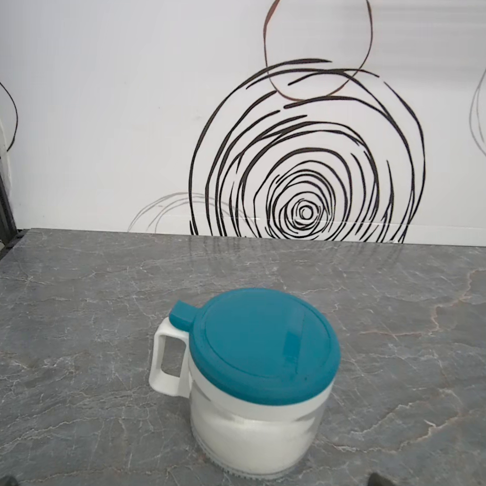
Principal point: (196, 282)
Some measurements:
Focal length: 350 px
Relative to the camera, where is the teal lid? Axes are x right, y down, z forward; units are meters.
(0.036, 0.029, 0.191)
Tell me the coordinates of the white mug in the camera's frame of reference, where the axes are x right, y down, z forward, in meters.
(0.030, 0.072, 0.189)
